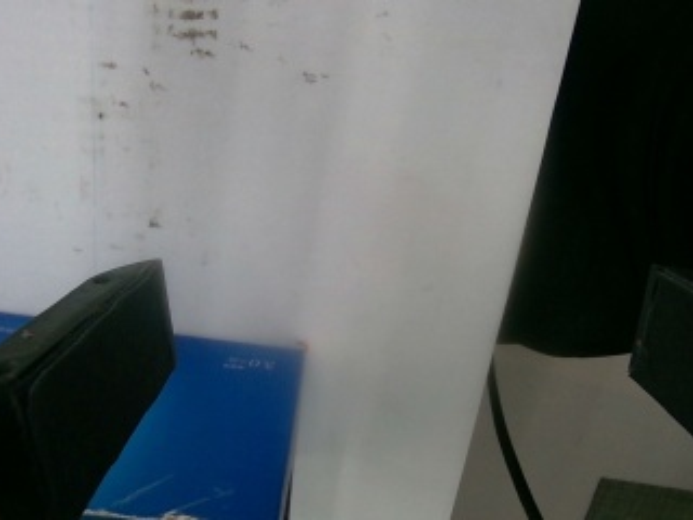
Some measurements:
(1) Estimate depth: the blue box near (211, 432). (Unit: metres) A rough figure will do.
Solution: approx. 0.25 metres
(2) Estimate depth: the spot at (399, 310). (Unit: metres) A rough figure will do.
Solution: approx. 0.35 metres
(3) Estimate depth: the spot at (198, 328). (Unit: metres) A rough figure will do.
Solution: approx. 0.35 metres
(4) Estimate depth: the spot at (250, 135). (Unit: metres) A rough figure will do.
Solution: approx. 0.31 metres
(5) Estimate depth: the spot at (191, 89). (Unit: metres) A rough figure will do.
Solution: approx. 0.30 metres
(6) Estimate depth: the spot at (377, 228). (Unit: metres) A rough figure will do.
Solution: approx. 0.33 metres
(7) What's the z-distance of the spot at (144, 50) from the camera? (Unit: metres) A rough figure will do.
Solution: approx. 0.30 metres
